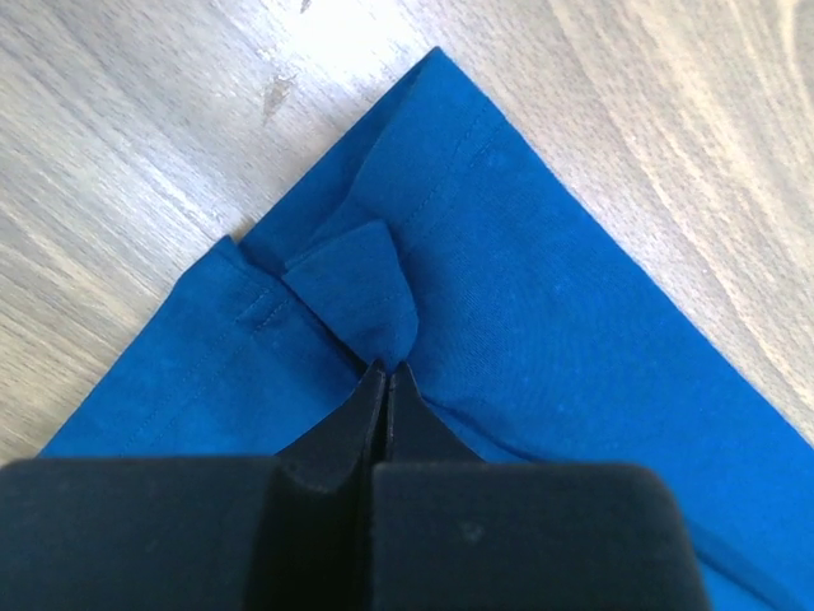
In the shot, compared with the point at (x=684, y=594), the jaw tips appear higher.
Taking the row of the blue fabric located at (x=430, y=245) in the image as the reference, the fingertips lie below it.
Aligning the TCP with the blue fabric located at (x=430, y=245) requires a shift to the right.
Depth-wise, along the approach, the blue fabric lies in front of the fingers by 3.3 centimeters.
